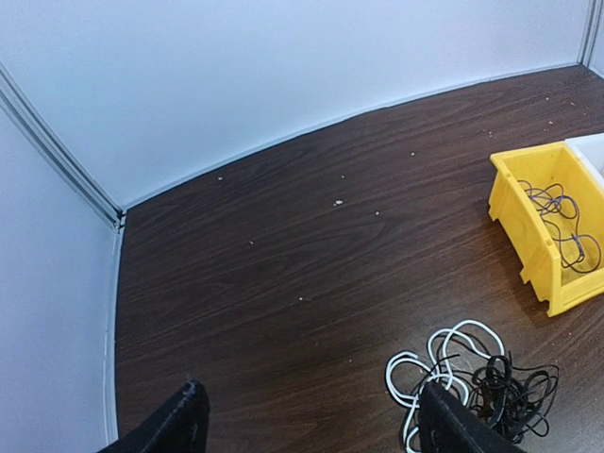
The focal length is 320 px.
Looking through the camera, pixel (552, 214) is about 33 cm away.
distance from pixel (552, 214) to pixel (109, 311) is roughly 65 cm
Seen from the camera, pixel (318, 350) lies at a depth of 31 cm.
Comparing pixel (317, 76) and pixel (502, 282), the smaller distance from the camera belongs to pixel (502, 282).
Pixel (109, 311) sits 42 cm from the camera.
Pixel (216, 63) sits 42 cm from the camera.
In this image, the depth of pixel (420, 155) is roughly 44 cm.
